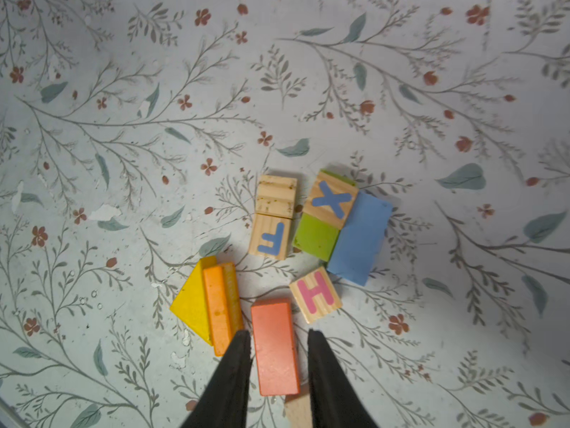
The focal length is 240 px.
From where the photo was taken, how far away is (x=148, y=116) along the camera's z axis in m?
0.220

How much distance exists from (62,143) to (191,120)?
13.6 centimetres

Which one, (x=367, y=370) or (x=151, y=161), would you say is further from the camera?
(x=151, y=161)

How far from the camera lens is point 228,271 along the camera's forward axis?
0.187 metres

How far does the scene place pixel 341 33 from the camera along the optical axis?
20.5 centimetres

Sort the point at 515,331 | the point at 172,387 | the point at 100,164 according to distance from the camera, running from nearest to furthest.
the point at 515,331 < the point at 172,387 < the point at 100,164

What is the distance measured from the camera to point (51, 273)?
8.64 inches

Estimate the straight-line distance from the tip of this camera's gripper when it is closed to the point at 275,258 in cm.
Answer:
9.2

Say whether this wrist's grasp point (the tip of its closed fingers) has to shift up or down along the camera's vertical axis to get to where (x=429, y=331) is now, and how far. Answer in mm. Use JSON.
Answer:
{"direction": "down", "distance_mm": 33}

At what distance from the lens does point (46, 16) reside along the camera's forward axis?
0.243 metres

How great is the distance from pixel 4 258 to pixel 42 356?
0.097 m

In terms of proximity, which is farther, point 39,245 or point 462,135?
point 39,245

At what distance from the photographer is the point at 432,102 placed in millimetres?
192

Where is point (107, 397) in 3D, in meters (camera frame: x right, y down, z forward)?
(-0.153, 0.147, 0.205)

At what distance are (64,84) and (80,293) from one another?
0.195 meters

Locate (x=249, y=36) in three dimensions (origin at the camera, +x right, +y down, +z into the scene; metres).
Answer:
(-0.032, -0.152, 0.215)

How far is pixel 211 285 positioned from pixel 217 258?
0.033 metres

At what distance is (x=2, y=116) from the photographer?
240 mm

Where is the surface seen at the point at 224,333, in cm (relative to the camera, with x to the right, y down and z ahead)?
(-4.3, 7.9, 17.0)

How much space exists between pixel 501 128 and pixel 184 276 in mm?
276

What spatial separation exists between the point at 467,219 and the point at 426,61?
0.122 meters

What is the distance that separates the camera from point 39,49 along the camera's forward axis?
0.791ft

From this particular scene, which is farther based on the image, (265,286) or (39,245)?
(39,245)

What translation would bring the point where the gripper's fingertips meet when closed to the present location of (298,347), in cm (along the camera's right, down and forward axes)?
(1.3, 5.0, 9.7)

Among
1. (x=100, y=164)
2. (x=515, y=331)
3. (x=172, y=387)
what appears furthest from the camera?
(x=100, y=164)

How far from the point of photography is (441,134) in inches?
7.47

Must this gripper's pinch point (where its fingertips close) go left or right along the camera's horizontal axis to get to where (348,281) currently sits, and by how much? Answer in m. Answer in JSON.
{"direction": "right", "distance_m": 0.053}
